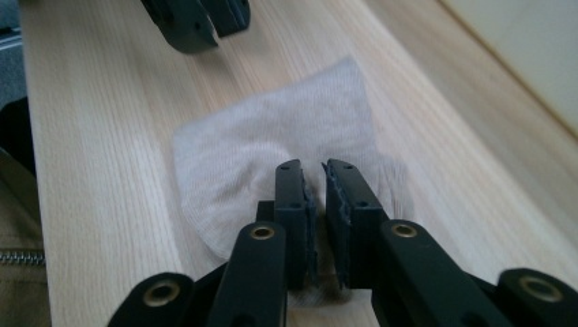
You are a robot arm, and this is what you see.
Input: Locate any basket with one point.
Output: no basket in view
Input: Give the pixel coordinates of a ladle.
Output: can't see any ladle
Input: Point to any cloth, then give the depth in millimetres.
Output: <273, 136>, 129mm
